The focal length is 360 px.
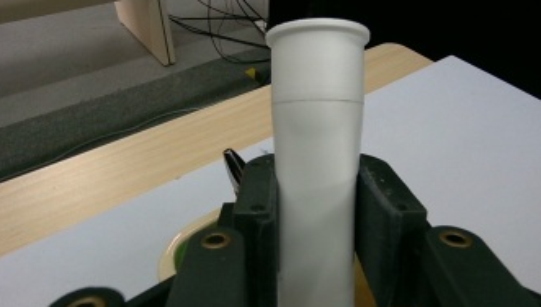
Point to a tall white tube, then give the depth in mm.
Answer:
(317,165), 88 mm

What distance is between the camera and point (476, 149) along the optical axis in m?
0.341

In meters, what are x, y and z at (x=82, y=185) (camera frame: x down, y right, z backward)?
(0.029, -0.168, -0.323)

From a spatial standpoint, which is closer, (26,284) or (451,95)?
(26,284)

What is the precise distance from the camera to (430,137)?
35.1 centimetres

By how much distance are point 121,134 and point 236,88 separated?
509 millimetres

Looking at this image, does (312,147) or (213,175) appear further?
(213,175)

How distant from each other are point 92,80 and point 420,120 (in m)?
1.549

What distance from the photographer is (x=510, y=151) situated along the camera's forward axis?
1.116 feet

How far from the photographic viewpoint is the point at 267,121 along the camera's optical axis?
0.396 m

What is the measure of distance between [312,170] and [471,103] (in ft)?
1.250

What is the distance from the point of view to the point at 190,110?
4.752 ft

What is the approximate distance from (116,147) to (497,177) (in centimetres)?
36.5

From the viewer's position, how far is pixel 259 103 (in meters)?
0.419

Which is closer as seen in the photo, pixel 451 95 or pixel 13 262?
pixel 13 262

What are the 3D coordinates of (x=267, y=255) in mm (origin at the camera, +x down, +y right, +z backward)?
(22, -1, -76)

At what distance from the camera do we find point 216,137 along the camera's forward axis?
37.3 cm

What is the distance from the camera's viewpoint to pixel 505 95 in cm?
40.7
